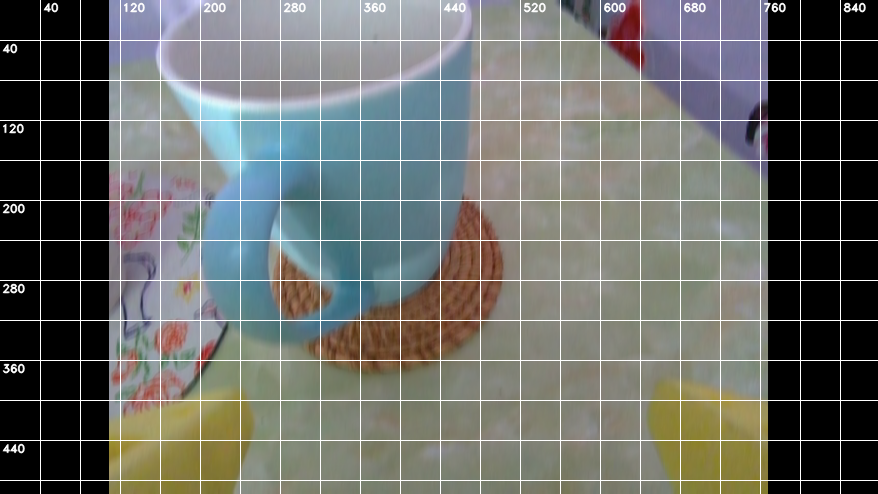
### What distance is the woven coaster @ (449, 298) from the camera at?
175 millimeters

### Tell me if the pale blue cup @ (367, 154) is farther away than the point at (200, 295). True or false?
false

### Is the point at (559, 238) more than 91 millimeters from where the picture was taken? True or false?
true

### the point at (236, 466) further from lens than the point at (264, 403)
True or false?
false

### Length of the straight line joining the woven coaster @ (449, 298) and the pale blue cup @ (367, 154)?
94 millimeters

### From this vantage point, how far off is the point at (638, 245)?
195 millimeters

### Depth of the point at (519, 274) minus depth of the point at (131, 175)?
-53 millimeters

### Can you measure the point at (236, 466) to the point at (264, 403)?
70 millimeters

